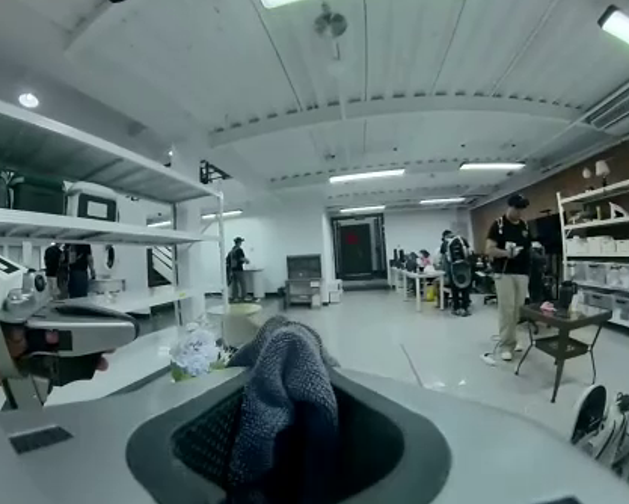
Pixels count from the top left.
which of the surface at <131, 100> and the surface at <287, 129> does the camera see from farther away
Reply in plain English.
Answer: The surface at <287, 129> is further away.
Judging from the image, how far is the surface at <287, 129> from the surface at <438, 230>? Reply in plain English.
Answer: 5.13 meters or so.
The surface at <225, 118> is less than 5 meters from camera, true? Return a boolean.
Answer: True
I'd like the distance from the camera to the surface at <267, 147>. Reply in plain English.
Answer: The surface at <267, 147> sits about 3.19 meters away.
Of the surface at <429, 139> and the surface at <438, 230>, which is a longer way from the camera? Reply in plain English.
Answer: The surface at <438, 230> is farther.
